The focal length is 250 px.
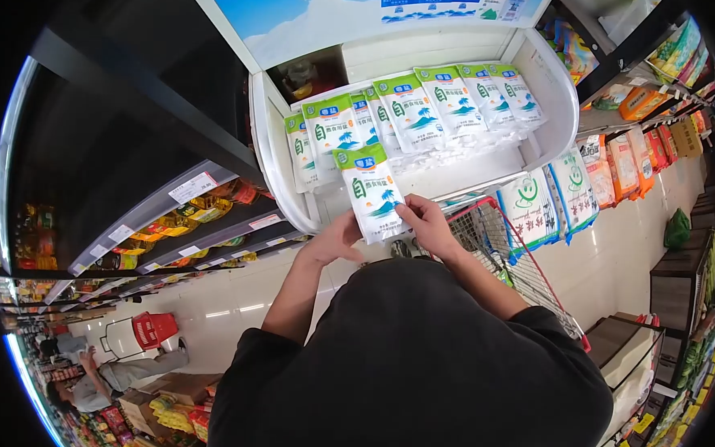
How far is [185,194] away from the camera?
34.5cm

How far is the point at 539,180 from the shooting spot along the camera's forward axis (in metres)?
0.94

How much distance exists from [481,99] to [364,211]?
36.9 cm

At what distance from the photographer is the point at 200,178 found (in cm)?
33.1

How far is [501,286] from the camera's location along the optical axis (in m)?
0.40

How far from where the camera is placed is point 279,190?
362 millimetres

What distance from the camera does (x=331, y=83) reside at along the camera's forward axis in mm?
606

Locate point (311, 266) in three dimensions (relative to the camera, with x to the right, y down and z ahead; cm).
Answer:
(-8.5, 7.9, 45.1)

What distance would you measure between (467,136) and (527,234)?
0.78m

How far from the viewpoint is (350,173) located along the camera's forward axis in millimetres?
451

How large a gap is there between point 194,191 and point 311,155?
0.808 feet

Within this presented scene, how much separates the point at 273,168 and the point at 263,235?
781mm

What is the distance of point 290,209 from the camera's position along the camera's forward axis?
0.38 metres

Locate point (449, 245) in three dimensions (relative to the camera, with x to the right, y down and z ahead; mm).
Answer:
(163, 39, 418)

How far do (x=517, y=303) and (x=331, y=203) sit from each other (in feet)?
1.62

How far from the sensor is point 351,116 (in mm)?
499

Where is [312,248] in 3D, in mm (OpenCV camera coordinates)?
(-83, 46, 451)

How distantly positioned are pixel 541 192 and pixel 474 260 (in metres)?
0.87
